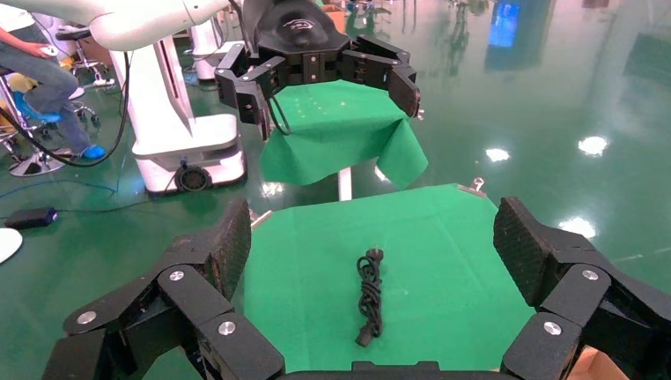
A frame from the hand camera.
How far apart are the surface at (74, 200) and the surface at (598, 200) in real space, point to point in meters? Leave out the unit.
2.66
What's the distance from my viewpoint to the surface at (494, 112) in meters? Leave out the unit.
2.47
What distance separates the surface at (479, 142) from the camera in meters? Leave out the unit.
2.17
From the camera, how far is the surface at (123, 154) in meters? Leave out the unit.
2.56
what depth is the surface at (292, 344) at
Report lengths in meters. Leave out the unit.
0.62
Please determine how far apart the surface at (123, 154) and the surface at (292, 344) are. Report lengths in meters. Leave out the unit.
2.39
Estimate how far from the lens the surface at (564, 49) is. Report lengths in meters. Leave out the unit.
3.46
